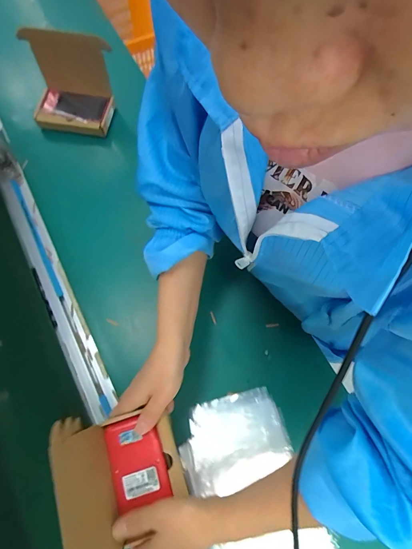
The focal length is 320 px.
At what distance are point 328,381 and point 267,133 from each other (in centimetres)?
46.2

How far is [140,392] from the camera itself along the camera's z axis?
1.211 ft

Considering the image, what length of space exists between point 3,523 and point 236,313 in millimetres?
608

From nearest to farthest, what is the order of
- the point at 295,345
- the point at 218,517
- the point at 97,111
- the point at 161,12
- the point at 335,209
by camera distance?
the point at 335,209, the point at 161,12, the point at 218,517, the point at 295,345, the point at 97,111

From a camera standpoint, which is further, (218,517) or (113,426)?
(113,426)

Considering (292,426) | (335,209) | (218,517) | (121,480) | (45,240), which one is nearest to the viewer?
(335,209)

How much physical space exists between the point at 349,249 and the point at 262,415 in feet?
1.135

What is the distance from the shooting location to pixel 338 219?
19.0 centimetres

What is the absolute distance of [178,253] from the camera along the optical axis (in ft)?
1.204

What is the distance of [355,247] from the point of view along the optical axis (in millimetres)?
181

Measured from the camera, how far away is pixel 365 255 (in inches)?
7.07

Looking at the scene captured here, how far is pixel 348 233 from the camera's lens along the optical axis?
0.185m

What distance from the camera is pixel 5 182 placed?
0.602 m

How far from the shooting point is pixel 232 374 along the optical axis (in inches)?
18.87

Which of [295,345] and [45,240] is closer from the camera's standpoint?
[295,345]

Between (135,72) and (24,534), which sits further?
(135,72)

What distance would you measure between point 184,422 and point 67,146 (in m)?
0.643

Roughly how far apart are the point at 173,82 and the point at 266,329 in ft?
1.200

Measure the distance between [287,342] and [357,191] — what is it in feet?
1.143

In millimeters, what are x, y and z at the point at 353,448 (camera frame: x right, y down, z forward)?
(109, 130, 237)

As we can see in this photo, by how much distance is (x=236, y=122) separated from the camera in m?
0.209

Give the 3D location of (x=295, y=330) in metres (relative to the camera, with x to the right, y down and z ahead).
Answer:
(0.141, 0.088, 0.504)

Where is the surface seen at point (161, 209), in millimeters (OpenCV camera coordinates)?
(-53, -77, 377)
